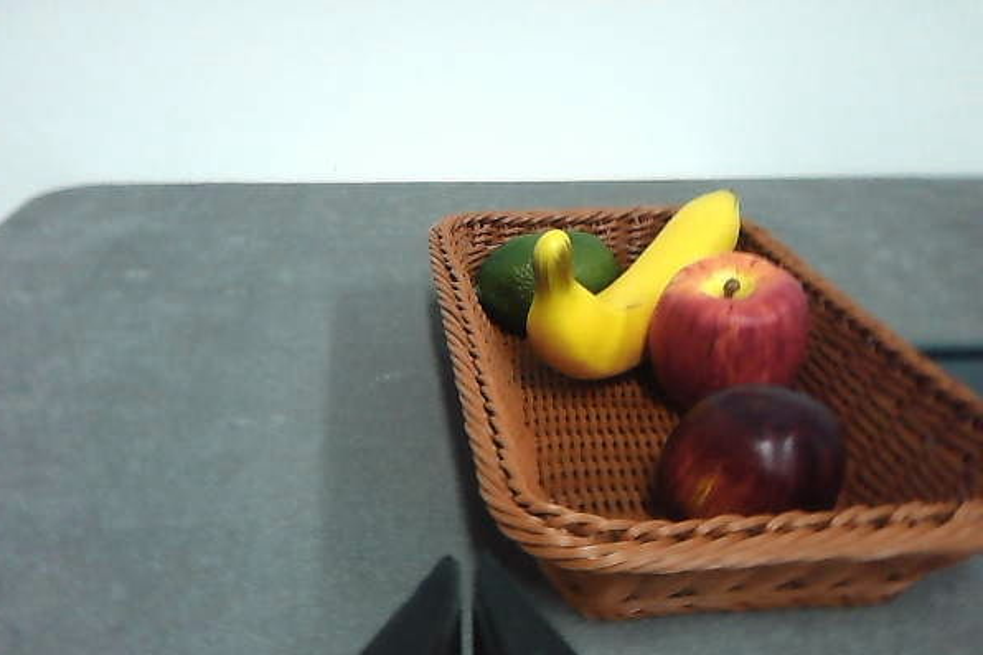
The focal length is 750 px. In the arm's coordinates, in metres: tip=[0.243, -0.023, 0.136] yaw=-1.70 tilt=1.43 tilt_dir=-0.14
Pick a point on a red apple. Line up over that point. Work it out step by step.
Red apple: at (729, 325)
Spot straight below the gripper: below the picture
Error right in the picture ≈ 0.113 m
Error up in the picture ≈ 0.201 m
Picture right, in the arm's axes = (cos(yaw), sin(yaw)) = (cos(-1.70), sin(-1.70)) = (-0.129, -0.992)
Picture up, in the arm's axes = (-sin(yaw), cos(yaw)) = (0.992, -0.129)
Move = error right × picture right + error up × picture up = 0.113 × (-0.129, -0.992) + 0.201 × (0.992, -0.129) = (0.185, -0.138) m
Goal = tip + move = (0.243, -0.023) + (0.185, -0.138) = (0.428, -0.161) m
Length of the move = √(0.185² + (-0.138)²) = 0.231 m
Lined up before the move (within 0.02 m)? 0.231 ≥ 0.02, so no
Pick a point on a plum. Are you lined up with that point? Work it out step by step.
Plum: at (752, 451)
Spot straight below the gripper: below the picture
Error right in the picture ≈ 0.097 m
Error up in the picture ≈ 0.118 m
Picture right, in the arm's axes = (cos(yaw), sin(yaw)) = (cos(-1.70), sin(-1.70)) = (-0.129, -0.992)
Picture up, in the arm's axes = (-sin(yaw), cos(yaw)) = (0.992, -0.129)
Move = error right × picture right + error up × picture up = 0.097 × (-0.129, -0.992) + 0.118 × (0.992, -0.129) = (0.105, -0.111) m
Goal = tip + move = (0.243, -0.023) + (0.105, -0.111) = (0.348, -0.134) m
Length of the move = √(0.105² + (-0.111)²) = 0.153 m
Lined up (within 0.02 m)? 0.153 ≥ 0.02, so no
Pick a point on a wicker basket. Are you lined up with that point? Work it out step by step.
Wicker basket: at (503, 447)
Spot straight below the gripper: below the picture
Error right in the picture ≈ 0.013 m
Error up in the picture ≈ 0.119 m
Picture right, in the arm's axes = (cos(yaw), sin(yaw)) = (cos(-1.70), sin(-1.70)) = (-0.129, -0.992)
Picture up, in the arm's axes = (-sin(yaw), cos(yaw)) = (0.992, -0.129)
Move = error right × picture right + error up × picture up = 0.013 × (-0.129, -0.992) + 0.119 × (0.992, -0.129) = (0.116, -0.028) m
Goal = tip + move = (0.243, -0.023) + (0.116, -0.028) = (0.359, -0.051) m
Length of the move = √(0.116² + (-0.028)²) = 0.119 m
Lined up (within 0.02 m)? 0.119 ≥ 0.02, so no
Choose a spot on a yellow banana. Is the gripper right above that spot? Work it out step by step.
Yellow banana: at (629, 297)
Spot straight below the gripper: below the picture
Error right in the picture ≈ 0.083 m
Error up in the picture ≈ 0.260 m
Picture right, in the arm's axes = (cos(yaw), sin(yaw)) = (cos(-1.70), sin(-1.70)) = (-0.129, -0.992)
Picture up, in the arm's axes = (-sin(yaw), cos(yaw)) = (0.992, -0.129)
Move = error right × picture right + error up × picture up = 0.083 × (-0.129, -0.992) + 0.260 × (0.992, -0.129) = (0.247, -0.116) m
Goal = tip + move = (0.243, -0.023) + (0.247, -0.116) = (0.490, -0.139) m
Length of the move = √(0.247² + (-0.116)²) = 0.273 m
Lined up (within 0.02 m)? 0.273 ≥ 0.02, so no
